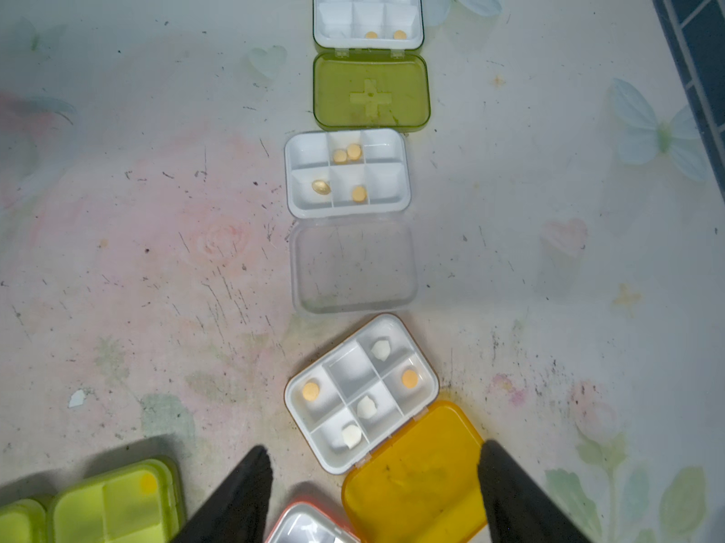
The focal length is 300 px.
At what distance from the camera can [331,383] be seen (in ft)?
0.704

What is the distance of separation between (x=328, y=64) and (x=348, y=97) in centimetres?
3.7

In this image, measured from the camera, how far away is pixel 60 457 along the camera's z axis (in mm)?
207

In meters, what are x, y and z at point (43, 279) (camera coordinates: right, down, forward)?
(-0.241, 0.006, 0.233)

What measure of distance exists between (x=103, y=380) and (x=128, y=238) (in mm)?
100

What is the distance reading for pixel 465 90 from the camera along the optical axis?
0.944 feet

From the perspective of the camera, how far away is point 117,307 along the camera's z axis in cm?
23.1

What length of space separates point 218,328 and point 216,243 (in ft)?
0.207

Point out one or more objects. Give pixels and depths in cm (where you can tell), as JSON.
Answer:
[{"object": "green-lidded pillbox", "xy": [371, 92], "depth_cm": 27.8}, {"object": "clear-lidded pillbox", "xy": [347, 173]}, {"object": "orange-lidded pillbox", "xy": [361, 395], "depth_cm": 21.0}]

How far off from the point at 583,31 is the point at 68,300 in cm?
51.4

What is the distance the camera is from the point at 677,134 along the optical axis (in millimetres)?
292

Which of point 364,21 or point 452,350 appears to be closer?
point 452,350

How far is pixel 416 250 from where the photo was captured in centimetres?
25.3

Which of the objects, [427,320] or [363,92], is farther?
[363,92]

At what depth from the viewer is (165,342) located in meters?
0.227

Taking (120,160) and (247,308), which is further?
(120,160)

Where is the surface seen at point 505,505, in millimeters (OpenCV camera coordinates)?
(35, 54, 73)

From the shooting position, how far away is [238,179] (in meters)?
0.259
